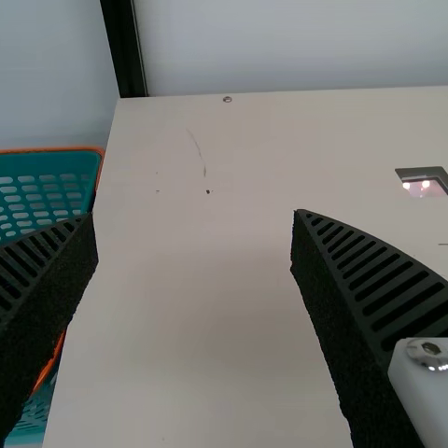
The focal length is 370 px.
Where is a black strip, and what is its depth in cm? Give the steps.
Pixel: (133, 78)
Endpoints: (110, 51), (139, 45)
Apparent span = √((139 − 110)² + (51 − 45)²) = 30 px
Actual span ≈ 4.2 cm
Distance from the camera = focal length × actual span / apparent span = 370 × 4.2 / 30 = 51.8 cm
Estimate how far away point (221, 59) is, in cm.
57.7
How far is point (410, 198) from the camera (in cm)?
41.5
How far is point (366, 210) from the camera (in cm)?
40.3
